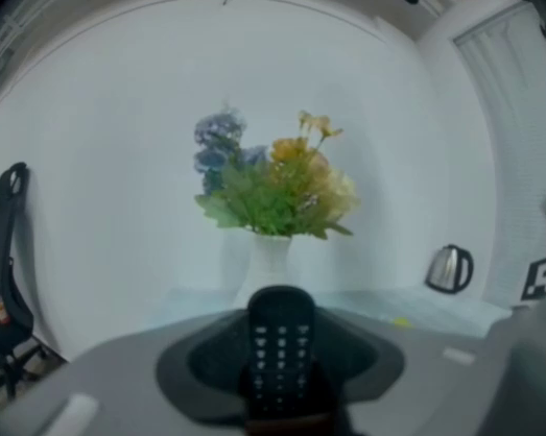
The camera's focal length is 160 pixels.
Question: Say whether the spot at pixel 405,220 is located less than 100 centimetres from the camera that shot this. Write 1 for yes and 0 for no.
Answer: 1

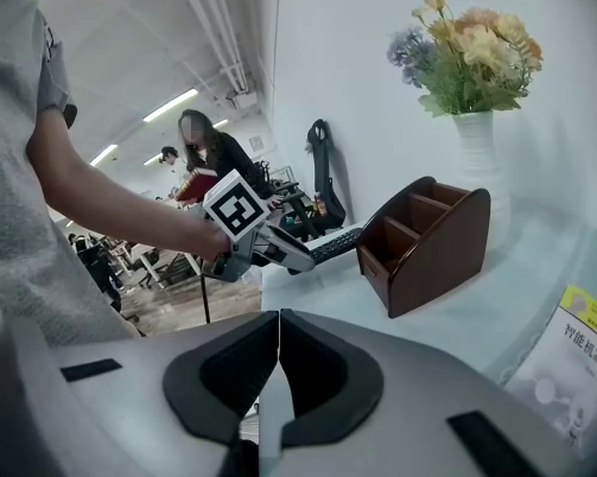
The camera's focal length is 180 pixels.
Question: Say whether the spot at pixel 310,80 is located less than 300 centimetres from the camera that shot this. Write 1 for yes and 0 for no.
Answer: 1

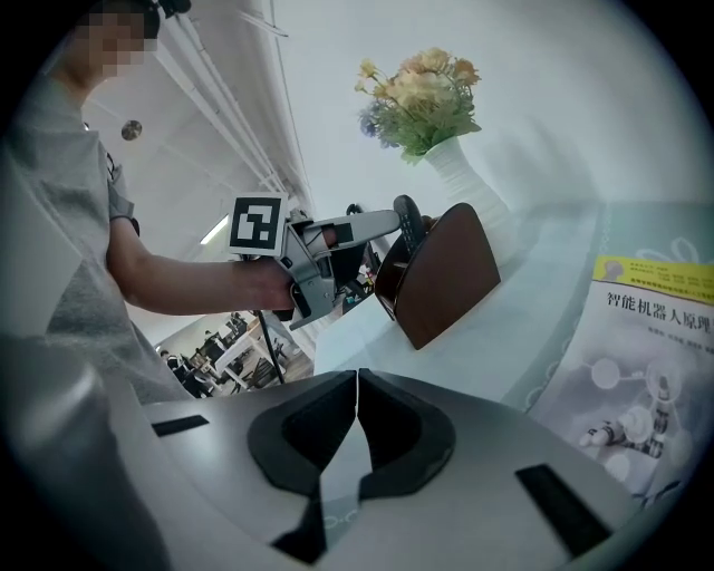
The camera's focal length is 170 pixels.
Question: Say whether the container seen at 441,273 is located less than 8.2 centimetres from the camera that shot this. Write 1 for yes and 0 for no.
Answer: 0

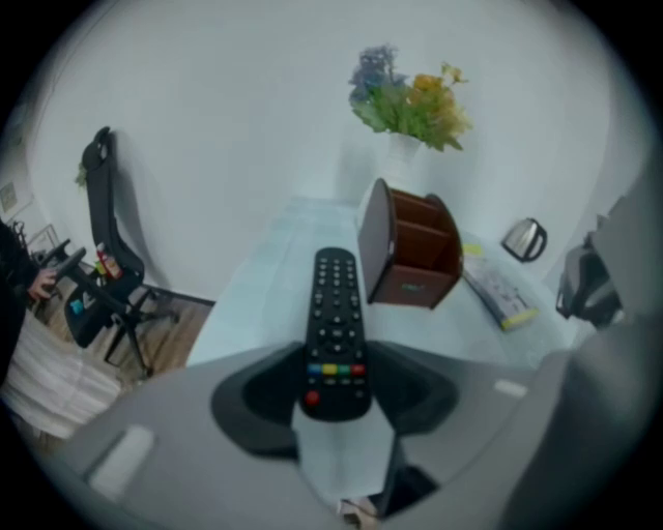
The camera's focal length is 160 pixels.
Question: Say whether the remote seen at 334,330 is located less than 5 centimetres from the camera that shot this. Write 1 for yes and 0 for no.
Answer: 0

